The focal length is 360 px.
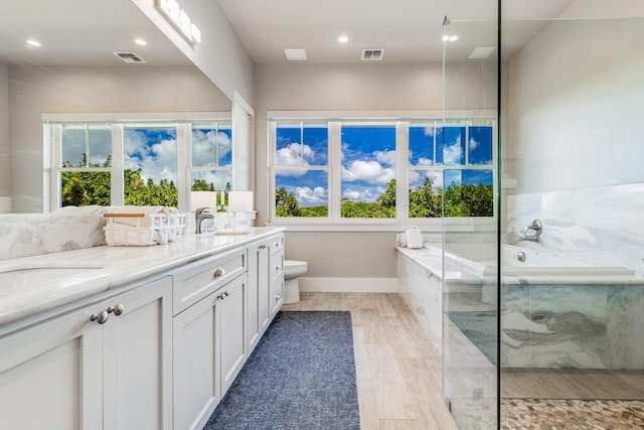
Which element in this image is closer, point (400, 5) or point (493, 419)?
point (493, 419)

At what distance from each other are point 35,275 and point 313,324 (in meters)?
2.33

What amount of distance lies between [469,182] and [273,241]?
6.21 ft

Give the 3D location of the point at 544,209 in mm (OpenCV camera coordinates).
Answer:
(1616, -36, 2605)

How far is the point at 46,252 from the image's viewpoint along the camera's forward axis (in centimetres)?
142

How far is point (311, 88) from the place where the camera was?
4.41 m

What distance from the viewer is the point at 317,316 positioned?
11.1 ft

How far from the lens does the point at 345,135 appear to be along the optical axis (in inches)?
178

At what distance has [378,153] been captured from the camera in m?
4.53

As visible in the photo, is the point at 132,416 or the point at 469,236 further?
the point at 469,236

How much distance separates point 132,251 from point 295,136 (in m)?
3.30

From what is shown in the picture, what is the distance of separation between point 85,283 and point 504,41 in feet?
4.98

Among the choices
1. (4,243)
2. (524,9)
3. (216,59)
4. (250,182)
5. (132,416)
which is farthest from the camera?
(250,182)

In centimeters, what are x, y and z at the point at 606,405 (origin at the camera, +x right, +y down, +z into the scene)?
(143, 96, 181)

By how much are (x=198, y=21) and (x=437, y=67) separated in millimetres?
2852

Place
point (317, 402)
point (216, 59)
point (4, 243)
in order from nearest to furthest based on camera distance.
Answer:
point (4, 243), point (317, 402), point (216, 59)

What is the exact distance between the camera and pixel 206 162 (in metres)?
2.81

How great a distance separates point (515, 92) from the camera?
6.19 ft

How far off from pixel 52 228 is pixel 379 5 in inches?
118

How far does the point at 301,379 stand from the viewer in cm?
211

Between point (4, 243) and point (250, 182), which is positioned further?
point (250, 182)

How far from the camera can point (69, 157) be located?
1.47m

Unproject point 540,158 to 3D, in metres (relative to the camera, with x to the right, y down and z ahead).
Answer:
(1.56, -0.40, 2.56)
